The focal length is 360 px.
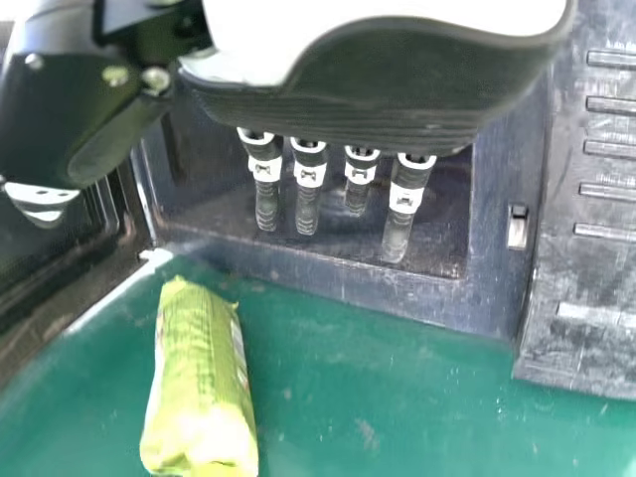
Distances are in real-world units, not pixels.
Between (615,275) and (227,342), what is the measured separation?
0.20 meters

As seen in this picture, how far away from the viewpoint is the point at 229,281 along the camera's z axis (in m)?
0.31

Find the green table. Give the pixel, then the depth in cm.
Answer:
(397, 397), 19.2 cm

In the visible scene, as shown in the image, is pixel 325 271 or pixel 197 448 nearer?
pixel 197 448

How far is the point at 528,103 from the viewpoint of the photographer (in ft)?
0.51

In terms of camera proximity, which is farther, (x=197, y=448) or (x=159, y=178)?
(x=159, y=178)

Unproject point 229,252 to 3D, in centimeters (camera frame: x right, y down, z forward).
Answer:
(-9.1, 3.3, 31.4)

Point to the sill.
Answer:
(349, 282)

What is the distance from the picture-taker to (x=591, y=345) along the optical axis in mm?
149

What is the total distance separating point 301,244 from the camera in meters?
0.28

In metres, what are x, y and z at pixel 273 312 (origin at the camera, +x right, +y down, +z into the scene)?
(-0.045, 0.075, 0.272)

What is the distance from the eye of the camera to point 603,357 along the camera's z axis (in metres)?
0.15

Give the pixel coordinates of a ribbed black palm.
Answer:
[349, 121]

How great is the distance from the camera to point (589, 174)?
0.13m

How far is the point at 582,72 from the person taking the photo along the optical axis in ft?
0.38

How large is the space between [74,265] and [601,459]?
1.331ft

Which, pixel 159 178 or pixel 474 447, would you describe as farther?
pixel 159 178

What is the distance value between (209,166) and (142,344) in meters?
0.23

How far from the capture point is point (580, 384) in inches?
6.19

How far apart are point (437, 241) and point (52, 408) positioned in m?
0.30
